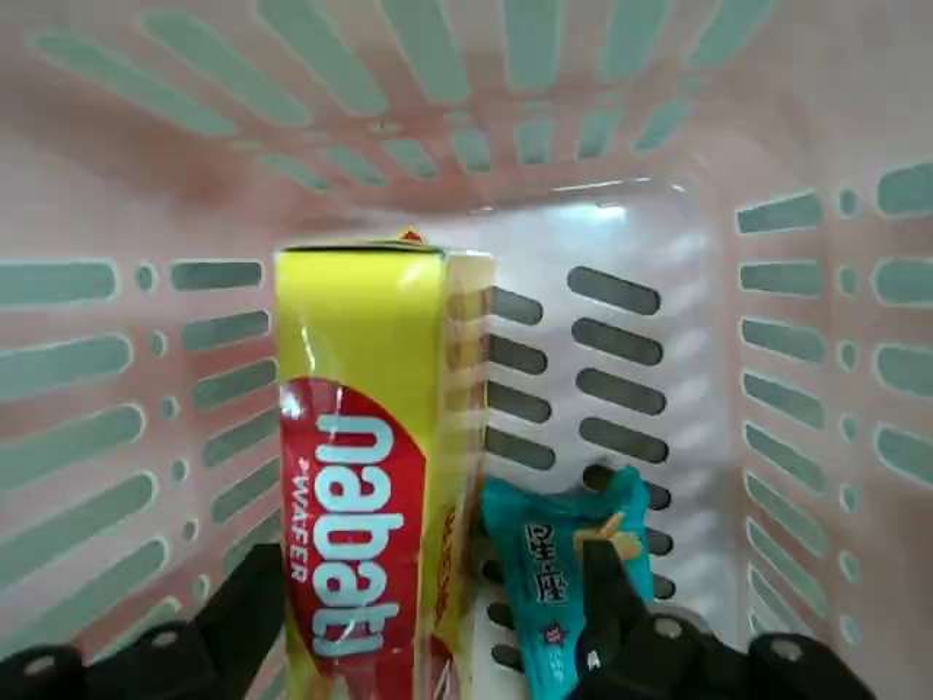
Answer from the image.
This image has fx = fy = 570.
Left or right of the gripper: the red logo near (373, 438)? I'd say left.
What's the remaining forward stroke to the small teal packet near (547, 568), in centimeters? 2.1 cm ahead.
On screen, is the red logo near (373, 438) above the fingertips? Yes.
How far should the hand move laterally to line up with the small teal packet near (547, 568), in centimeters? 3.3 cm to the right.
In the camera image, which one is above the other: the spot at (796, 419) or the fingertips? The spot at (796, 419) appears above the fingertips in the camera image.
